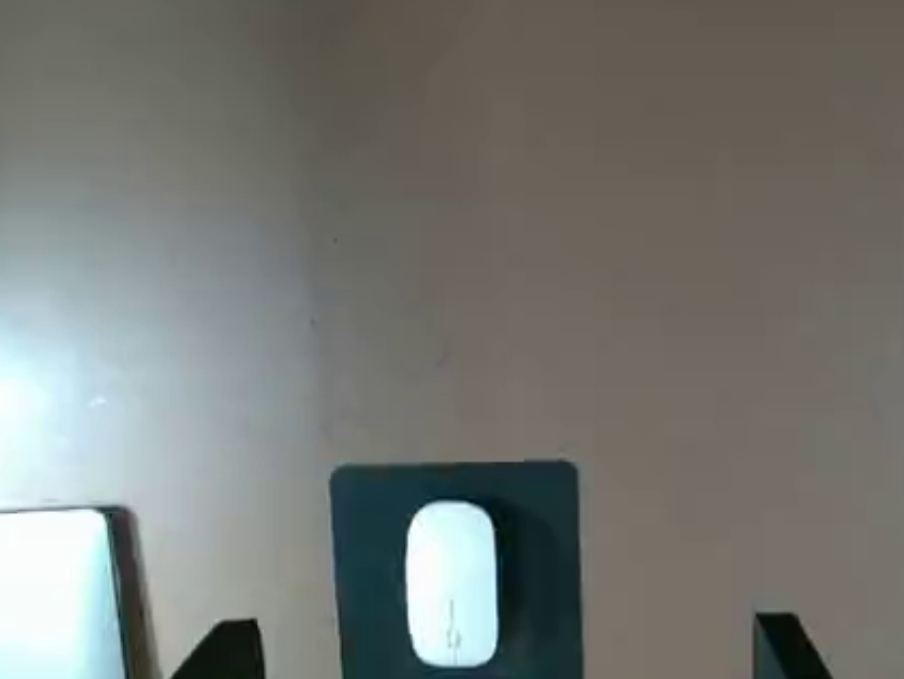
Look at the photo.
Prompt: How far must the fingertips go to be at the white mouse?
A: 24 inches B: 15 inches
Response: B: 15 inches

